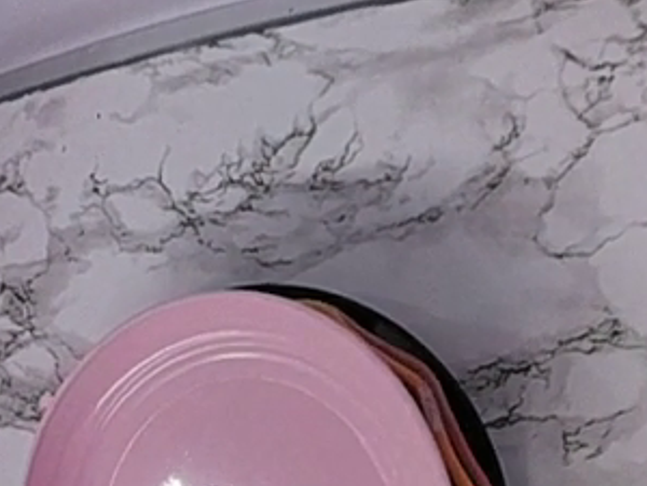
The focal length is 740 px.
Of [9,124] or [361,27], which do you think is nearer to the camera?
[361,27]

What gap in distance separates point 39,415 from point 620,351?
0.310m

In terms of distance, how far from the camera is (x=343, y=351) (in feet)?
0.829

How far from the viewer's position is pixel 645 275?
0.285 meters

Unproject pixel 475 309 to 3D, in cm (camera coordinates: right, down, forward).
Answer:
(6.5, 2.9, 31.2)

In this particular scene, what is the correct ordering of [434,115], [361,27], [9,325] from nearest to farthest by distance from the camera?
1. [434,115]
2. [361,27]
3. [9,325]

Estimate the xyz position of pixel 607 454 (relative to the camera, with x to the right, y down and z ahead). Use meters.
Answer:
(0.111, 0.084, 0.272)

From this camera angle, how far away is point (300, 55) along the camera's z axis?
38.8cm

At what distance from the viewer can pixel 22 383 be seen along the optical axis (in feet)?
1.342

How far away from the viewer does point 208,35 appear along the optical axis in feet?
1.382

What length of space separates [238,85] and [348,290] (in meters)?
0.137

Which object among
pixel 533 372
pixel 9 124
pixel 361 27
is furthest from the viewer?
pixel 9 124

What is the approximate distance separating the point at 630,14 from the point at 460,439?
0.213m

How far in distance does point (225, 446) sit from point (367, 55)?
0.205m

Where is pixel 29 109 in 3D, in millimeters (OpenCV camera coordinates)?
(-201, -90, 474)

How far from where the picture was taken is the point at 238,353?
283 millimetres

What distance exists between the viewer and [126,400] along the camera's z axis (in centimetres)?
30.3

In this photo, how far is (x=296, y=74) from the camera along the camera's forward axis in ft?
1.268

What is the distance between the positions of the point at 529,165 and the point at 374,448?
14.8cm

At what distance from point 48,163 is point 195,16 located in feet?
0.425

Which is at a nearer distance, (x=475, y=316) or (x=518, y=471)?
(x=518, y=471)

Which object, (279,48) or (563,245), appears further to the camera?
(279,48)

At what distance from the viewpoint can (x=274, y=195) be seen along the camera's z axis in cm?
37.0
